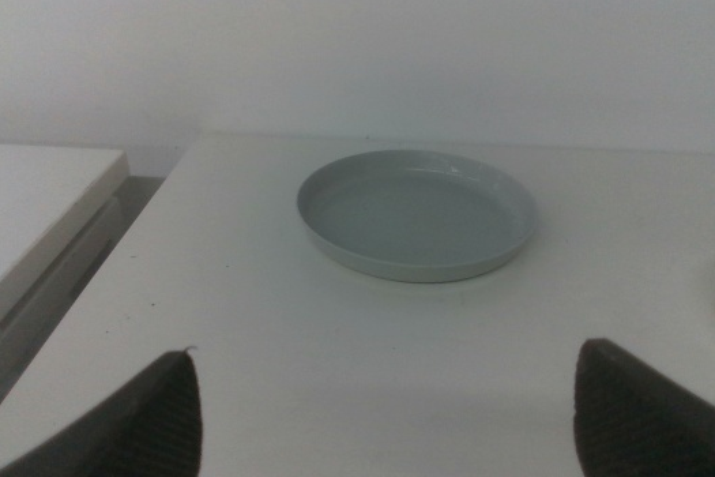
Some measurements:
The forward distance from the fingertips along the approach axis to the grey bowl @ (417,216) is 35.4 centimetres.
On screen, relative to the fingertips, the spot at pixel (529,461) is lower.
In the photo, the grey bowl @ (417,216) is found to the right of the gripper.
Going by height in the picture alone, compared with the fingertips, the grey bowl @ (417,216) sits higher.
